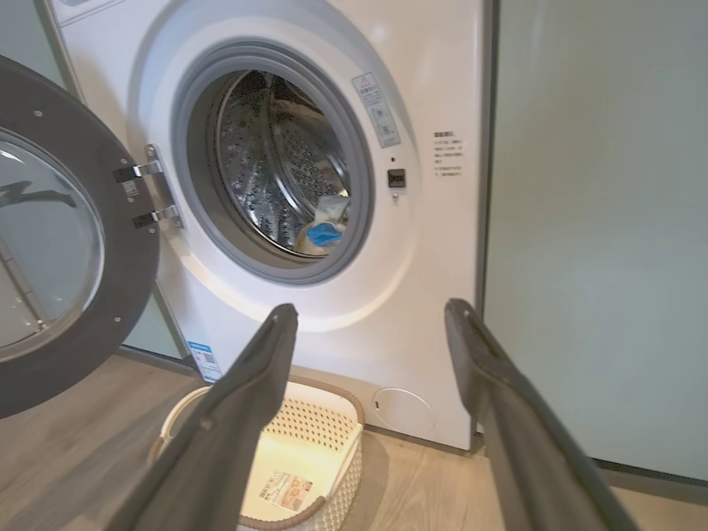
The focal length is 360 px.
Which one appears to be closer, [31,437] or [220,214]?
[220,214]

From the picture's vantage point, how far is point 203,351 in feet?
2.493

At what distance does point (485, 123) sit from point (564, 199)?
0.107 m

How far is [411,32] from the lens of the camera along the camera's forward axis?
0.324 meters

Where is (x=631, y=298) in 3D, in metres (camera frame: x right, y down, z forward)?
(0.291, 0.035, 0.360)

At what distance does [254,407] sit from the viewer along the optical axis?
0.074 m

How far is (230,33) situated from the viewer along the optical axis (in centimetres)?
40.4

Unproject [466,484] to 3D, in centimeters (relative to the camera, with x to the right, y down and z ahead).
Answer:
(17.6, 34.8, 55.5)

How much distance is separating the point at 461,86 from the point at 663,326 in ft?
1.075

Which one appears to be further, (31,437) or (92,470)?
(31,437)

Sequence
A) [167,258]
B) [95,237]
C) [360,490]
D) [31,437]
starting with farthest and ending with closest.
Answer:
1. [31,437]
2. [167,258]
3. [360,490]
4. [95,237]

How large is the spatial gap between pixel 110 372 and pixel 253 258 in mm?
686

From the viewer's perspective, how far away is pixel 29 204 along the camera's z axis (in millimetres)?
441

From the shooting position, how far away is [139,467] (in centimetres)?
68.5

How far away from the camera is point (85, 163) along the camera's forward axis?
468 mm

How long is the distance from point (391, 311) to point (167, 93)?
0.425 m

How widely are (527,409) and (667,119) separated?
1.128 ft

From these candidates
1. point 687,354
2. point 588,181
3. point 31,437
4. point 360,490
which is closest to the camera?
point 588,181

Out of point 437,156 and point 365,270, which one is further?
point 365,270

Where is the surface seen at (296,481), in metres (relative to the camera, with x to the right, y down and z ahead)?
(-0.097, 0.358, 0.593)

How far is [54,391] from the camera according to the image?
0.503 meters

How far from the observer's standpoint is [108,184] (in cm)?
49.8

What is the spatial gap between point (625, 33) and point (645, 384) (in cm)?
37.3
